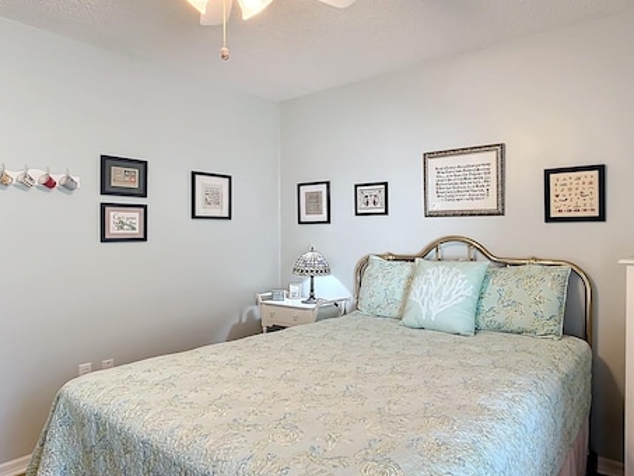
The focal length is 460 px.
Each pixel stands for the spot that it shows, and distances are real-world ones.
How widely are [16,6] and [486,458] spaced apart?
9.66 ft

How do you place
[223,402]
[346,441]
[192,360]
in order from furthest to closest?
[192,360] > [223,402] > [346,441]

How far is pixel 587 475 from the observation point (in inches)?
96.3

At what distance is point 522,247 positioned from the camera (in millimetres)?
2751

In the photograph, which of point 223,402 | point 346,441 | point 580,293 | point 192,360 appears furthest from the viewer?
point 580,293

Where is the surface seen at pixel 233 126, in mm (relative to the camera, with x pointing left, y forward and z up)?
(684, 3757, 921)

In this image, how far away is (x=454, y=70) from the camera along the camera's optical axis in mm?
2993

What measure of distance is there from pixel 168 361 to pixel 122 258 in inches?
50.2

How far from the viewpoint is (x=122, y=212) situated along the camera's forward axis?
3093 mm

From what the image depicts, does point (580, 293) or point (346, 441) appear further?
point (580, 293)

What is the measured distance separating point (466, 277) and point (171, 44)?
7.53 ft

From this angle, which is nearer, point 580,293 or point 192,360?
point 192,360

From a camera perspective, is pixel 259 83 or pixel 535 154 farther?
pixel 259 83

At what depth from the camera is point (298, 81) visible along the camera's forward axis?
3550 mm

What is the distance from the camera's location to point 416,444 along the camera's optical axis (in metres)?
1.26

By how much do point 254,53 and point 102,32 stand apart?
0.89 m

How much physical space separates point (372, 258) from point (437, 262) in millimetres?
607

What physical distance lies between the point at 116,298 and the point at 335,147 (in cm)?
196

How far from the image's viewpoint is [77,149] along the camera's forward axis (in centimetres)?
287

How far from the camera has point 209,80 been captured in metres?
3.53

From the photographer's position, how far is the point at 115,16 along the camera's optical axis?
8.12 ft

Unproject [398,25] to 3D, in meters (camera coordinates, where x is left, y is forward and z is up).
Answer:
(-0.46, 2.52, 1.21)

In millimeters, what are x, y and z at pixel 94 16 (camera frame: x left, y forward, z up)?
(1199, 2483, 1204)
